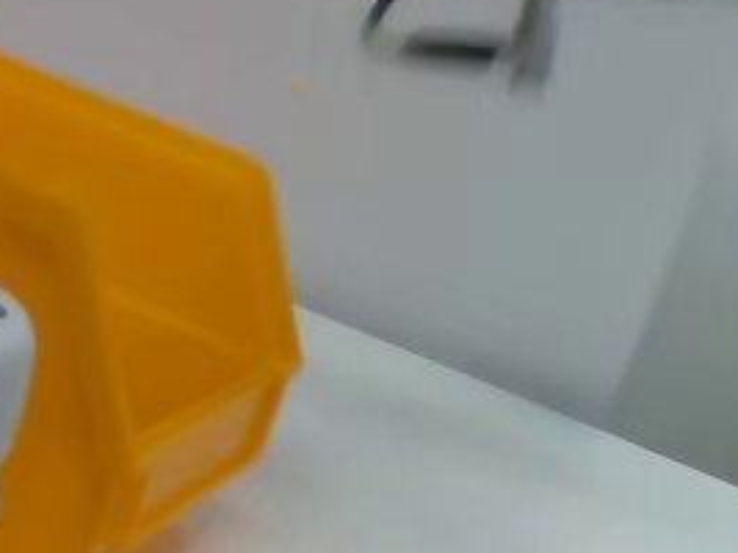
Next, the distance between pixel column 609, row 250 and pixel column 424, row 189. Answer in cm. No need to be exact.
10
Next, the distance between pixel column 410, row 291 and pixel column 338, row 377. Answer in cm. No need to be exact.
12
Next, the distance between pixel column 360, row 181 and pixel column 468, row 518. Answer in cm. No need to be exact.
27
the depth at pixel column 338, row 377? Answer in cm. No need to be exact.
79
